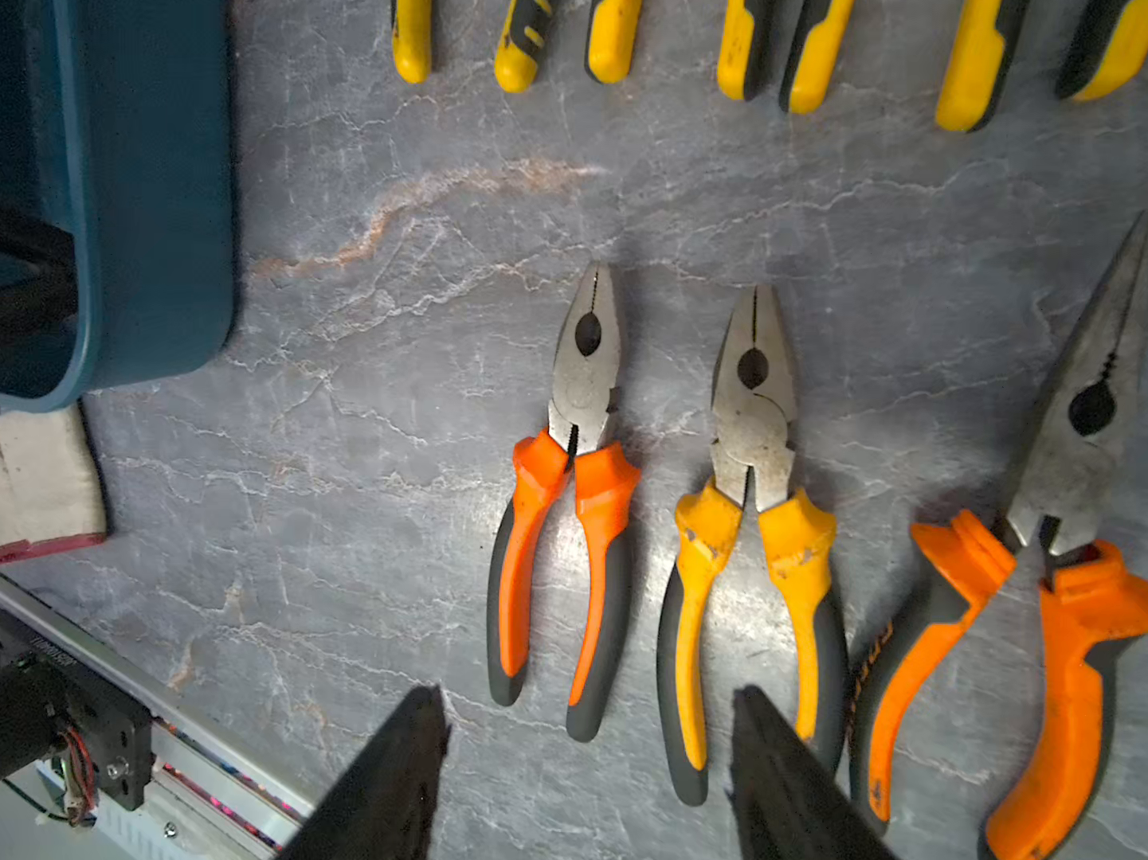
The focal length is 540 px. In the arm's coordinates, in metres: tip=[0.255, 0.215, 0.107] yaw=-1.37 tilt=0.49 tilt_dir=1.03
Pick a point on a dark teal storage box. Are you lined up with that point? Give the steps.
Dark teal storage box: pixel (41, 70)
Going straight down, the gripper lands at: (676, 555)
Gap right in the picture ≈ -0.316 m
Gap up in the picture ≈ 0.182 m
Picture right, in the arm's axes = (cos(yaw), sin(yaw)) = (cos(-1.37), sin(-1.37)) = (0.199, -0.980)
Picture up, in the arm's axes = (-sin(yaw), cos(yaw)) = (0.980, 0.199)
Move = gap right · picture right + gap up · picture up = -0.316 · (0.199, -0.980) + 0.182 · (0.980, 0.199) = (0.115, 0.346) m
Target = tip + move = (0.255, 0.215) + (0.115, 0.346) = (0.370, 0.561) m
Distance to move = √(0.115² + 0.346²) = 0.365 m
Lined up (within 0.02 m)? 0.365 ≥ 0.02, so no
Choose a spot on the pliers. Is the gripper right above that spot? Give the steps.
Pliers: pixel (753, 402)
Going straight down, the gripper lands at: (676, 555)
Gap right in the picture ≈ 0.022 m
Gap up in the picture ≈ 0.047 m
Picture right, in the arm's axes = (cos(yaw), sin(yaw)) = (cos(-1.37), sin(-1.37)) = (0.199, -0.980)
Picture up, in the arm's axes = (-sin(yaw), cos(yaw)) = (0.980, 0.199)
Move = gap right · picture right + gap up · picture up = 0.022 · (0.199, -0.980) + 0.047 · (0.980, 0.199) = (0.050, -0.012) m
Target = tip + move = (0.255, 0.215) + (0.050, -0.012) = (0.305, 0.203) m
Distance to move = √(0.050² + (-0.012)²) = 0.051 m
Lined up (within 0.02 m)? 0.051 ≥ 0.02, so no
